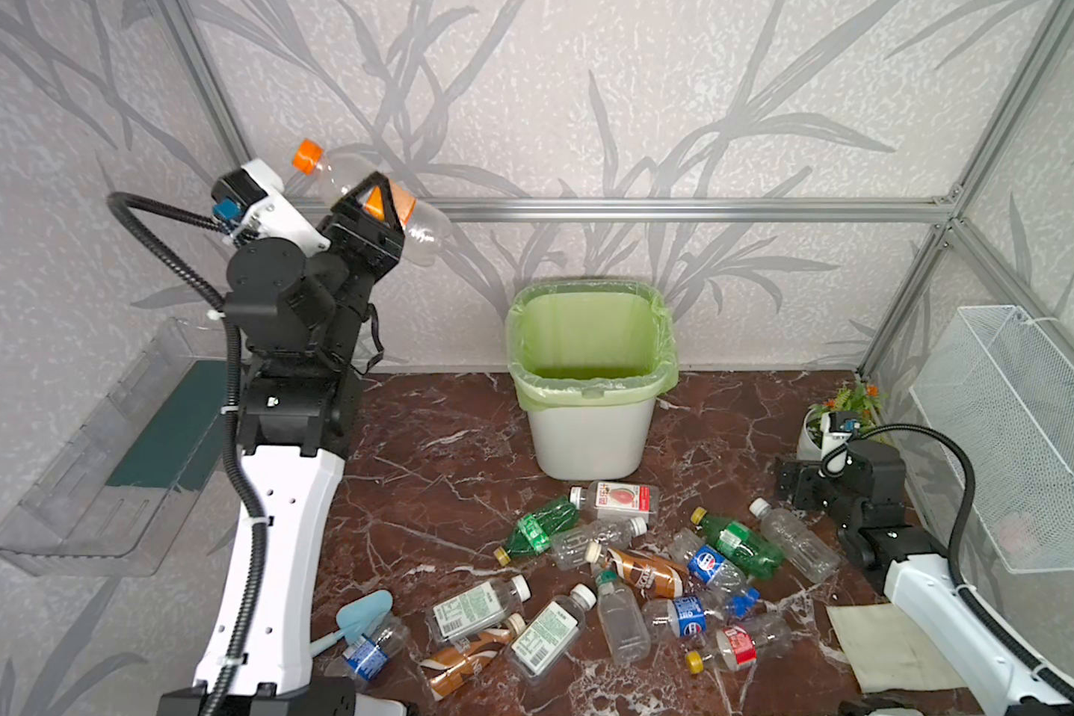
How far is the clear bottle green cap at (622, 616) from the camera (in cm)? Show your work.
Edge pixels: (608, 568), (637, 663)
Real span ~ 14.5 cm
Apparent span = sqrt((637 - 608)**2 + (663 - 568)**2) = 99 px
Focal length ~ 550 px
Depth = focal length * real span / apparent span = 550 * 14.5 / 99 = 80.6 cm
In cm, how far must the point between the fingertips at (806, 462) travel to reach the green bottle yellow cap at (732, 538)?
17.5
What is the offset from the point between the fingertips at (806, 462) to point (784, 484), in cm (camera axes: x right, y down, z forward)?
-6.2, 2.6, -7.4
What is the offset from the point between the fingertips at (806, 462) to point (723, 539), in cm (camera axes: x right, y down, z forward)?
-11.8, 13.4, 5.3
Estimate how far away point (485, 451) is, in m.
1.10
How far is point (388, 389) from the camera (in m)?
1.22
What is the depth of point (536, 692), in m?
0.83
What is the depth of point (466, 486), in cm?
105.4
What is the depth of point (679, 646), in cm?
85.7
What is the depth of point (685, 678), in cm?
82.6
